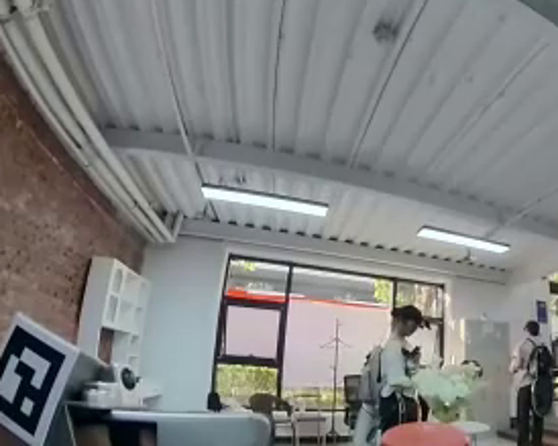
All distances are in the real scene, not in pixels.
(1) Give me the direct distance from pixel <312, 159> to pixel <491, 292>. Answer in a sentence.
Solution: It's about 3.53 metres.
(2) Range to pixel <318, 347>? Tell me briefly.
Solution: Roughly 4.14 metres.
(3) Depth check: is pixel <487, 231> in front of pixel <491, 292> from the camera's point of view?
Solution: yes
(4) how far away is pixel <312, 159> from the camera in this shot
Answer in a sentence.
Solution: The depth is 2.99 metres.
